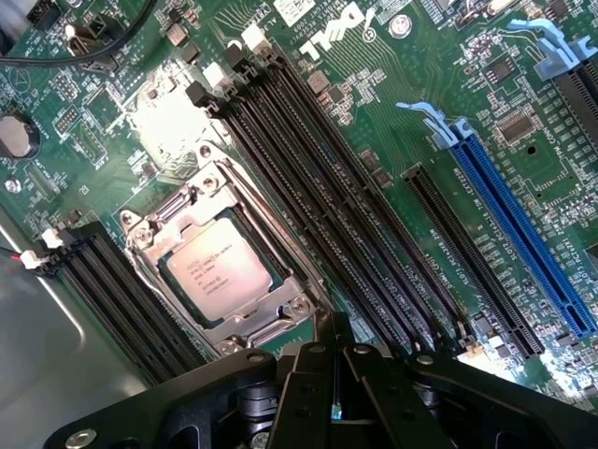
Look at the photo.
Question: Could you estimate how far the point at 43,61 is from the camera, in centimeters?
Answer: 14.5 cm

Question: what is distance of the point at 496,358 to the camera
(in centimeters)
Answer: 15.8 cm

Question: The point at 236,354 and the point at 327,128: which one is nearer to the camera?
Answer: the point at 236,354

Question: The point at 371,402 and the point at 330,311: which one is nearer to the camera?
Answer: the point at 371,402

Question: Where along the depth axis is the point at 537,116, counting from the camera, in centimeters?
Answer: 13.2 cm

Question: Give me the direct distance from the point at 330,311 to the point at 327,128. (in centimeters)
Answer: 8.1 cm

